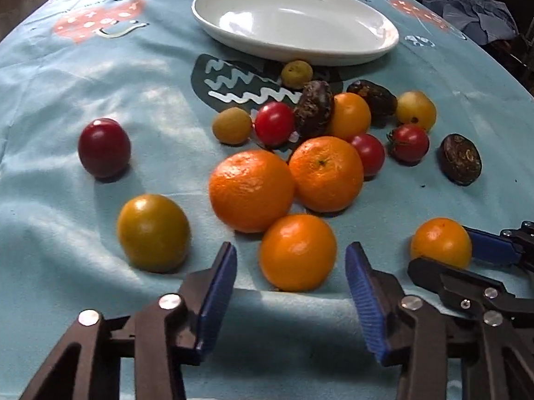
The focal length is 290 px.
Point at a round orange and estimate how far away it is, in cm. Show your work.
Location: (297, 252)
Edges: (258, 252), (337, 252)
Size in the image = 337 - 258 = 79 px
Actual size ≈ 3.7 cm
Distance from the camera = focal length × actual size / size in the image = 290 × 3.7 / 79 = 13.6 cm
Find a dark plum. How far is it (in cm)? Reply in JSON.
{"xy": [104, 147], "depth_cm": 14.9}
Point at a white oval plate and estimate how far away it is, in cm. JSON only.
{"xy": [290, 16], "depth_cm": 34.7}
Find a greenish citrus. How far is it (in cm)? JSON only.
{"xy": [154, 232], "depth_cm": 11.9}
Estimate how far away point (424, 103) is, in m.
0.22
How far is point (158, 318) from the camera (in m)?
0.07
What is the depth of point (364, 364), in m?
0.11
